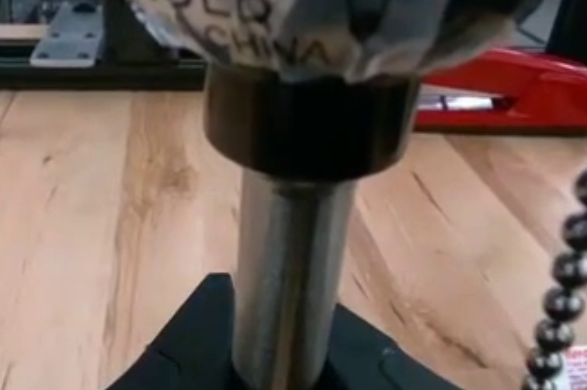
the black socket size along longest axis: 0.9 inches
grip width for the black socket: 0.4 inches
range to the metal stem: 2.5 inches
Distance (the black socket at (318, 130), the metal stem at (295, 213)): 0.4 inches
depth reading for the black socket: 2.3 inches
